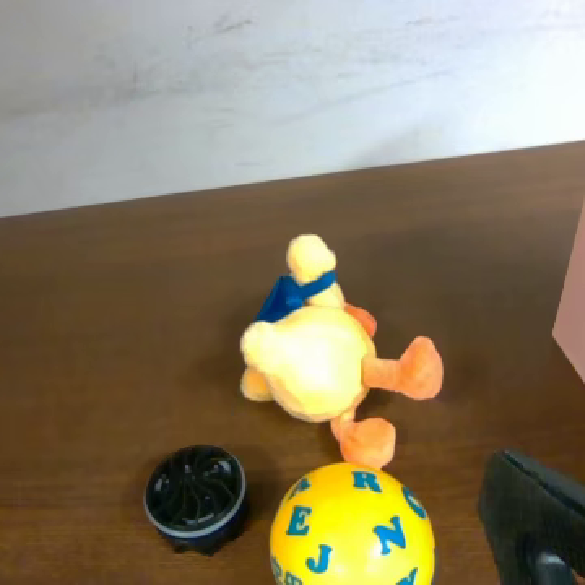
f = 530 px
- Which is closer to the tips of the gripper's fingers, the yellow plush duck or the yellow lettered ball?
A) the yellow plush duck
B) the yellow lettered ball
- B) the yellow lettered ball
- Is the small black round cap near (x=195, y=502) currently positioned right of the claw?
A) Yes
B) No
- B) No
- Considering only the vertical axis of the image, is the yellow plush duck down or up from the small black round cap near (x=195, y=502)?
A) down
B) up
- B) up
